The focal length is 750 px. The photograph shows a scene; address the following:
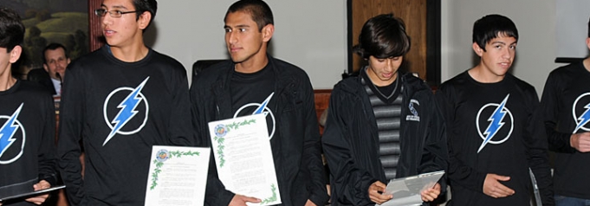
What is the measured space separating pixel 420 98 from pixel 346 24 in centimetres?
567

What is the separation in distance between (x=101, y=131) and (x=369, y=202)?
1.09 metres

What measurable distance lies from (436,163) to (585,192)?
838 mm

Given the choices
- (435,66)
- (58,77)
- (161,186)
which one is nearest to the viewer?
(161,186)

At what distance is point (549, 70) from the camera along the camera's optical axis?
6.85 m

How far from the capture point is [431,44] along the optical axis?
29.9 feet

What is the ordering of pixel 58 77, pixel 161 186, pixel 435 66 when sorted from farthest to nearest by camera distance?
pixel 435 66 → pixel 58 77 → pixel 161 186

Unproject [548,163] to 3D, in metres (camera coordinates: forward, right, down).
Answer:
(3.37, 1.16, 0.28)

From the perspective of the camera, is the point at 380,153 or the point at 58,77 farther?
the point at 58,77

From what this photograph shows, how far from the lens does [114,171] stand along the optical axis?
2.87 metres

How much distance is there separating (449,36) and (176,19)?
325 centimetres

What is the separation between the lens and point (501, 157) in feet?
10.8

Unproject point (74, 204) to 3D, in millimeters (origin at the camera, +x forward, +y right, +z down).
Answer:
(2868, -830, 384)

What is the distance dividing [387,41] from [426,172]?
577 mm

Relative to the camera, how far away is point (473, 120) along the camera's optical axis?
3.30 m

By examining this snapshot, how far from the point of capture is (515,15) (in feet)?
24.4

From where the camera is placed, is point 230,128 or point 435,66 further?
point 435,66

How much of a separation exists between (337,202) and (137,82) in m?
0.95

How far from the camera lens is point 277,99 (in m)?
3.05

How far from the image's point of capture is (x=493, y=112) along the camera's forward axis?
10.8ft

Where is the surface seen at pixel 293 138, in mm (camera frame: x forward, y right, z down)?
(3057, -7, 143)

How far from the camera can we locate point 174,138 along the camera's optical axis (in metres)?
2.95
